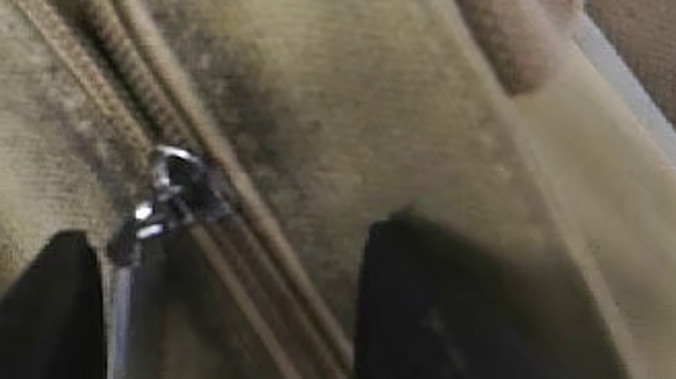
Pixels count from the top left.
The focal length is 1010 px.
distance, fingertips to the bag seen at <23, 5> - 5 centimeters
